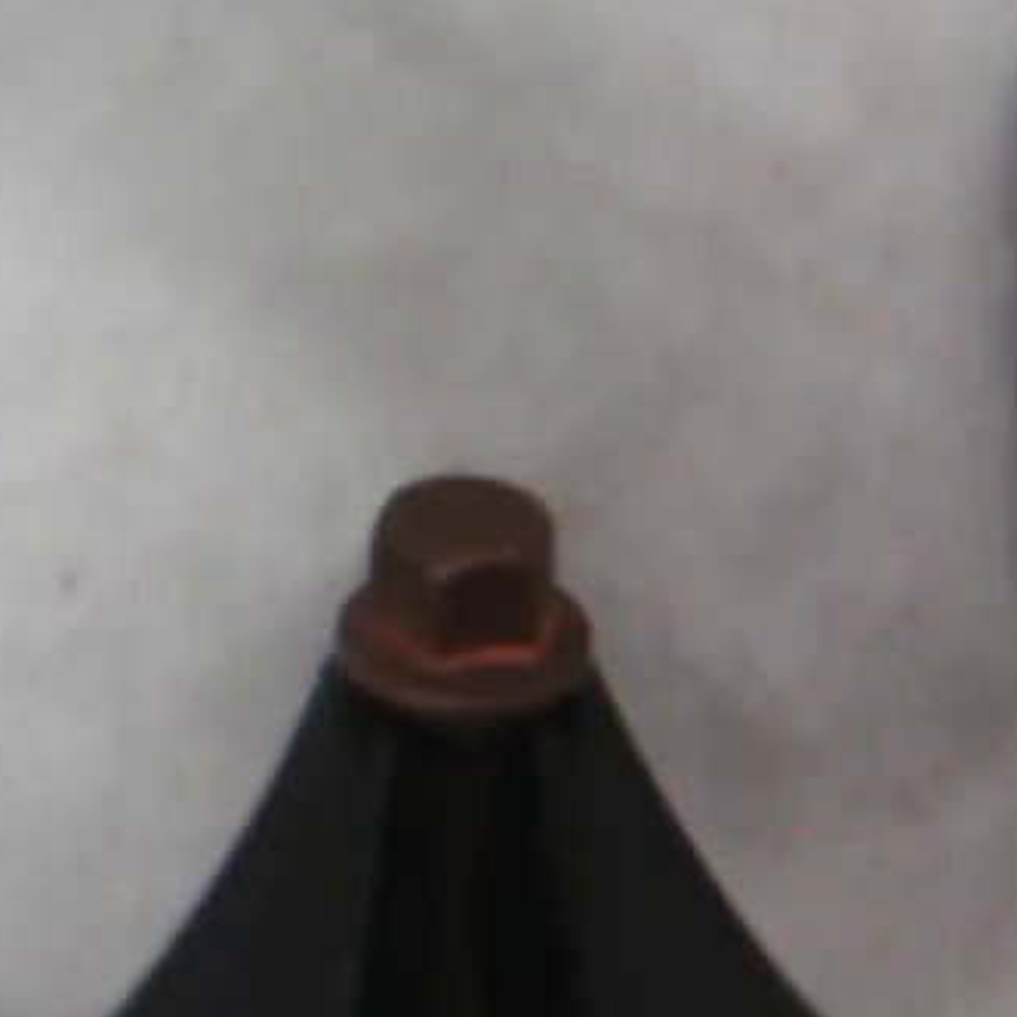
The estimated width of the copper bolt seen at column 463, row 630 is 1.5 cm.
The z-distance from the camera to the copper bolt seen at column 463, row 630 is 10.0 cm.
